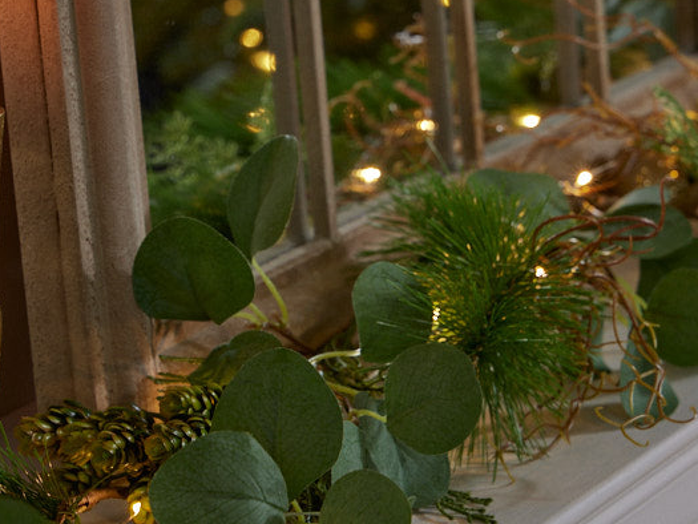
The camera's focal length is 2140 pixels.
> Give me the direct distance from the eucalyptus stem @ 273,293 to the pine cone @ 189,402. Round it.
9 cm
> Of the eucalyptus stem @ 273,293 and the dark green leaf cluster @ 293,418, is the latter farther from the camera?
No
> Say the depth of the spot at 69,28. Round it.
87 cm
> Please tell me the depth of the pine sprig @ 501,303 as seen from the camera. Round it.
91 cm
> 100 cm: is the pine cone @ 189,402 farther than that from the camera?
No
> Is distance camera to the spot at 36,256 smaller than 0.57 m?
No
